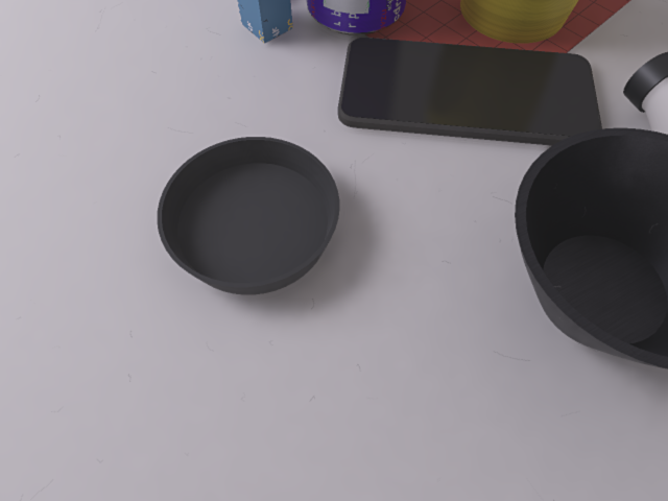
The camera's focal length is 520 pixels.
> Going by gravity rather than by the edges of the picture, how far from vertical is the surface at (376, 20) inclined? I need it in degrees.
0°.
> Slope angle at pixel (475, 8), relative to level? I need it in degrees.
82°.
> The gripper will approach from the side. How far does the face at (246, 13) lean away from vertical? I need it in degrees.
0°.
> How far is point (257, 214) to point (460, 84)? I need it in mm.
144 millimeters.
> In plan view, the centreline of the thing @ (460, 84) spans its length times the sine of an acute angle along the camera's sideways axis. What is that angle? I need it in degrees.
83°.
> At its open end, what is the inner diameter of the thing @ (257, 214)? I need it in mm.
83 millimeters.
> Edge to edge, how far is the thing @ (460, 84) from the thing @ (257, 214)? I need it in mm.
40 millimeters.
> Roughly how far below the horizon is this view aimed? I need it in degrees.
60°.
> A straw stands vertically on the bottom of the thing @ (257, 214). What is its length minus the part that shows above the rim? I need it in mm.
14 millimeters.
